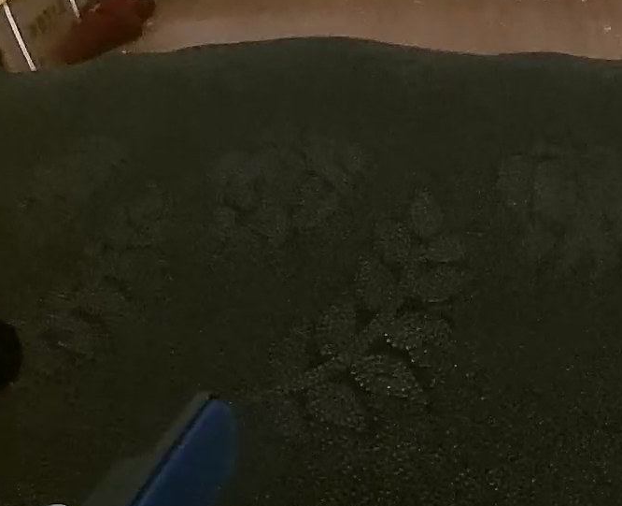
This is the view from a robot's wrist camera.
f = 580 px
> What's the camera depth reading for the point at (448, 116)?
328 millimetres
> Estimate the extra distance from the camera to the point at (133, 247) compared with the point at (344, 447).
94 millimetres
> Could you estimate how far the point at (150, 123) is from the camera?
385 millimetres
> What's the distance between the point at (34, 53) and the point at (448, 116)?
1409 millimetres
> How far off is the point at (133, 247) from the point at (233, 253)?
63 millimetres
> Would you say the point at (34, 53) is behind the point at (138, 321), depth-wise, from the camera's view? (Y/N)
Y
